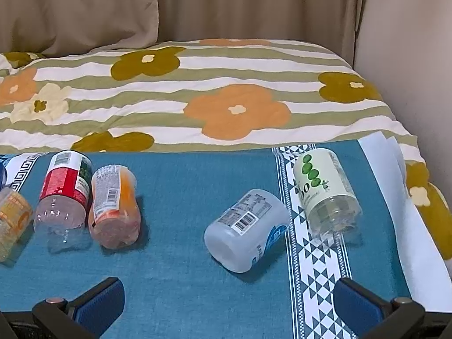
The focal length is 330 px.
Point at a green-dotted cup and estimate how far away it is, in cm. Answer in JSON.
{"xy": [327, 192], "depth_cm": 33.5}
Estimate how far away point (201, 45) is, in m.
1.165
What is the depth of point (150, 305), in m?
0.315
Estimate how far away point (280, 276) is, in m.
0.335
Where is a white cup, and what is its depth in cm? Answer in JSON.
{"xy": [247, 230], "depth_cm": 30.6}
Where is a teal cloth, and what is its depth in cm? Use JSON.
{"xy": [178, 297], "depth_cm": 32.1}
